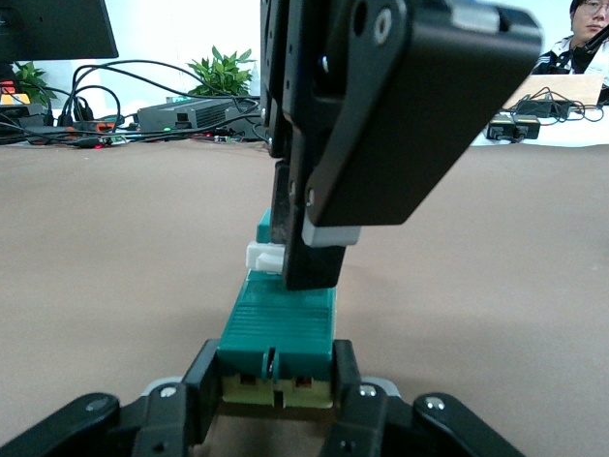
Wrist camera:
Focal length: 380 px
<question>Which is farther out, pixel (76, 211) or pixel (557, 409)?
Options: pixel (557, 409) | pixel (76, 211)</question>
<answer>pixel (76, 211)</answer>
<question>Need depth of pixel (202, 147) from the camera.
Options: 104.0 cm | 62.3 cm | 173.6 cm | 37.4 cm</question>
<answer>62.3 cm</answer>
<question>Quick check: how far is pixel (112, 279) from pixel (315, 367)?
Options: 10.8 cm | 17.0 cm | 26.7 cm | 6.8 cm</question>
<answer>17.0 cm</answer>
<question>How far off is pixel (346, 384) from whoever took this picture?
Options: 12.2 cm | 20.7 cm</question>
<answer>12.2 cm</answer>
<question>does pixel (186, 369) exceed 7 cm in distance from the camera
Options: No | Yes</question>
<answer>Yes</answer>
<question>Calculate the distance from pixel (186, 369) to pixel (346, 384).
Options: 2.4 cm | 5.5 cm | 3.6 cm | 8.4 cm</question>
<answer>8.4 cm</answer>
